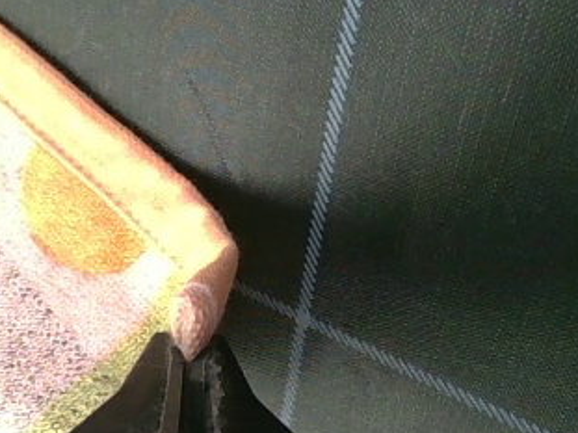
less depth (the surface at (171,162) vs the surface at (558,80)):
The surface at (558,80).
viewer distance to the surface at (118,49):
6.4 inches.
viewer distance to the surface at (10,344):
6.5 inches.
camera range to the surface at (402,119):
5.1 inches.
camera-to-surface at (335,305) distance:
6.0 inches.
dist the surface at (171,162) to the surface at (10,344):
2.3 inches.
